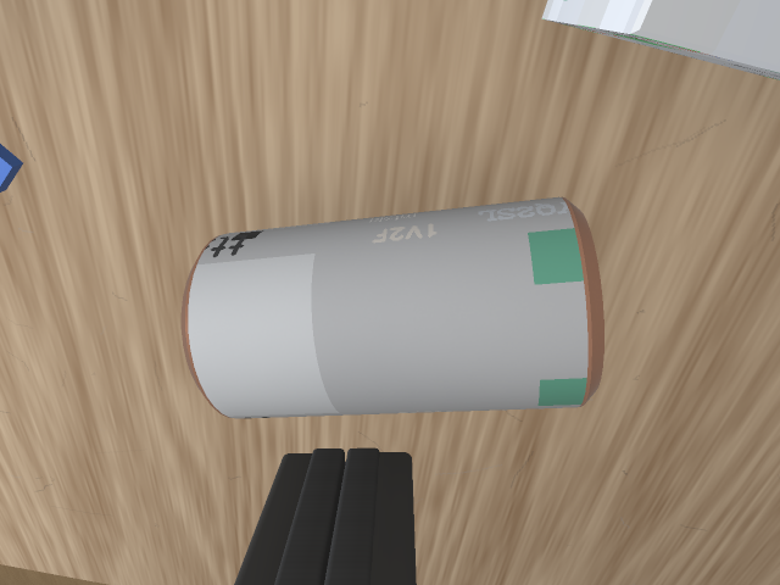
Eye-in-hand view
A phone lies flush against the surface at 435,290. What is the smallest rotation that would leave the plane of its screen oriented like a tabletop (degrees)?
41
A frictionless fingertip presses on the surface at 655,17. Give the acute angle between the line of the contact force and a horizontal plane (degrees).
90
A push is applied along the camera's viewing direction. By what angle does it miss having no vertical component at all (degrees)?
59
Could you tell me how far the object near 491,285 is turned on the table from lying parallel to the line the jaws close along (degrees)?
7
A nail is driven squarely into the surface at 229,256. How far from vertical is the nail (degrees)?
73
